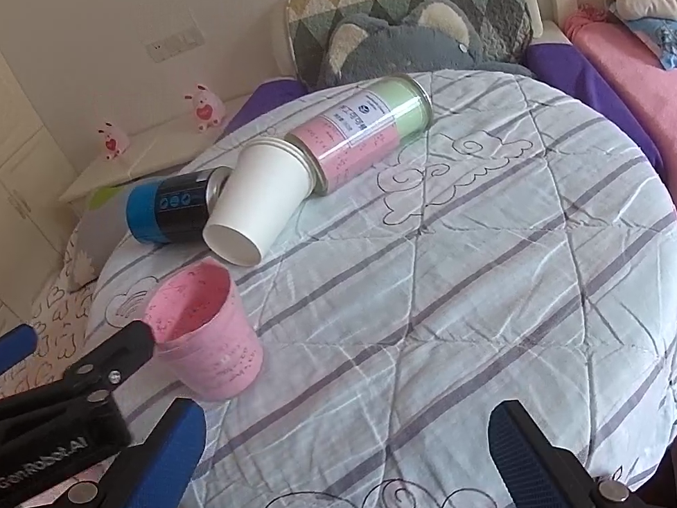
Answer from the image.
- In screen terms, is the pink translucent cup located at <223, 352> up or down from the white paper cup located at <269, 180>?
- down
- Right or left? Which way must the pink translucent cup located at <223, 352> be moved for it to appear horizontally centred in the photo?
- right
